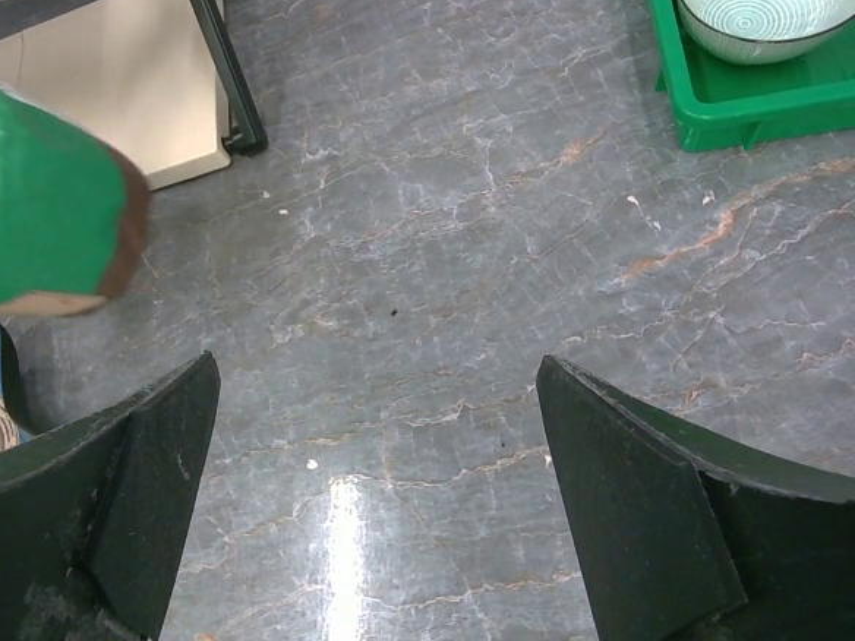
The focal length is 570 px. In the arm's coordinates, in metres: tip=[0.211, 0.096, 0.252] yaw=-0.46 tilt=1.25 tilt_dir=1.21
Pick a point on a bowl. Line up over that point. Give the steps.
Bowl: pixel (762, 0)
Going straight down, the gripper lands at: (489, 453)
Error right in the picture ≈ 0.214 m
Error up in the picture ≈ 0.295 m
Picture right, in the arm's axes = (cos(yaw), sin(yaw)) = (cos(-0.46), sin(-0.46)) = (0.896, -0.444)
Picture up, in the arm's axes = (-sin(yaw), cos(yaw)) = (0.444, 0.896)
Move = error right × picture right + error up × picture up = 0.214 × (0.896, -0.444) + 0.295 × (0.444, 0.896) = (0.323, 0.169) m
Target = tip + move = (0.211, 0.096) + (0.323, 0.169) = (0.534, 0.265) m
Distance to move = √(0.323² + 0.169²) = 0.365 m
Already lined up (within 0.02 m)? 0.365 ≥ 0.02, so no
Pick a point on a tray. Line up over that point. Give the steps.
Tray: pixel (726, 106)
Going straight down, the gripper lands at: (489, 453)
Error right in the picture ≈ 0.161 m
Error up in the picture ≈ 0.186 m
Picture right, in the arm's axes = (cos(yaw), sin(yaw)) = (cos(-0.46), sin(-0.46)) = (0.896, -0.444)
Picture up, in the arm's axes = (-sin(yaw), cos(yaw)) = (0.444, 0.896)
Move = error right × picture right + error up × picture up = 0.161 × (0.896, -0.444) + 0.186 × (0.444, 0.896) = (0.227, 0.095) m
Target = tip + move = (0.211, 0.096) + (0.227, 0.095) = (0.438, 0.191) m
Distance to move = √(0.227² + 0.095²) = 0.246 m
Already lined up (within 0.02 m)? 0.246 ≥ 0.02, so no
